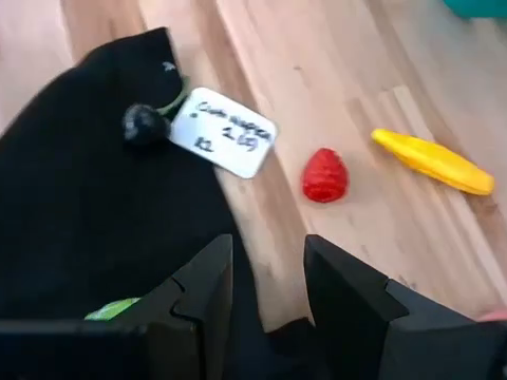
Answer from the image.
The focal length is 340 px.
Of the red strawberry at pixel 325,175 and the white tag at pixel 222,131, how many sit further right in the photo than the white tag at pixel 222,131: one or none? One
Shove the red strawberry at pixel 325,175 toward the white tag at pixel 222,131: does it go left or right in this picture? Left
